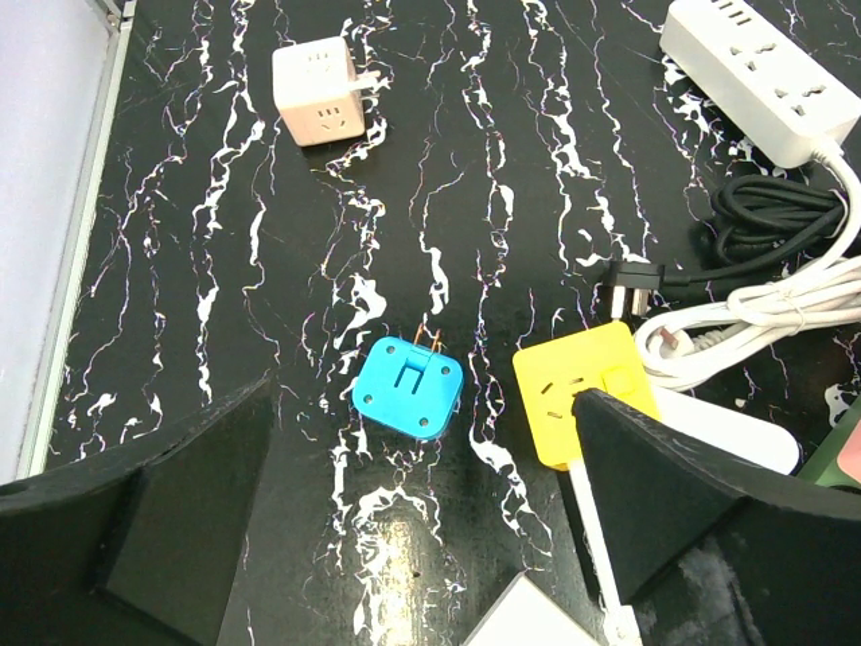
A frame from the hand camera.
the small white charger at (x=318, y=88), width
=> That'd be about 7.9 centimeters.
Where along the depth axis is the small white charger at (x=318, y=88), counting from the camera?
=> Approximately 38.5 centimeters.
